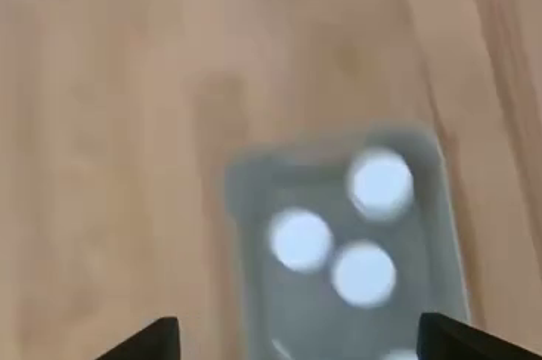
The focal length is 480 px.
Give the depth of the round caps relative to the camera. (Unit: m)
0.286 m
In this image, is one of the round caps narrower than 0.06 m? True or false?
true
